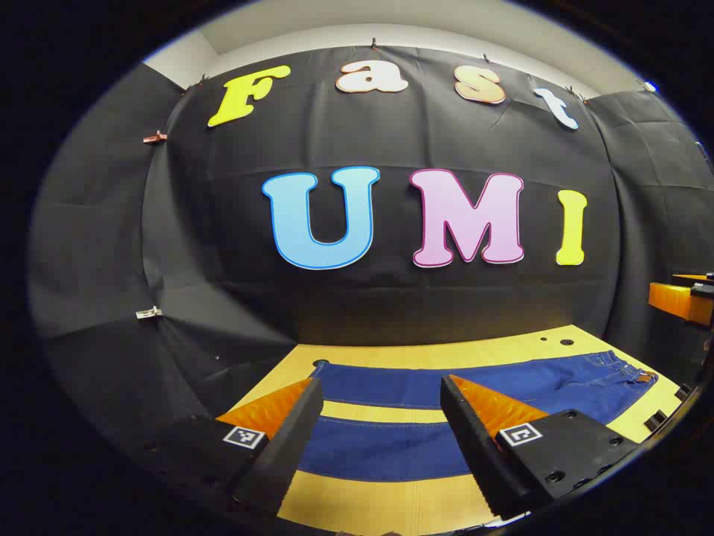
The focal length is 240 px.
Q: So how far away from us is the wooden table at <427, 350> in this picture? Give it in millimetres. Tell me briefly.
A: Looks like 716 millimeters.
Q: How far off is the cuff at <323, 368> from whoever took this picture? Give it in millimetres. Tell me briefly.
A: Somewhere near 660 millimeters.
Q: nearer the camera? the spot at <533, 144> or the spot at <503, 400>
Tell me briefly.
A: Should be the spot at <503, 400>.
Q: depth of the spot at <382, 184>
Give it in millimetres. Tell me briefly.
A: That's 603 millimeters.
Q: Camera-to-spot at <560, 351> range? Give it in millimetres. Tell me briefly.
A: About 505 millimeters.
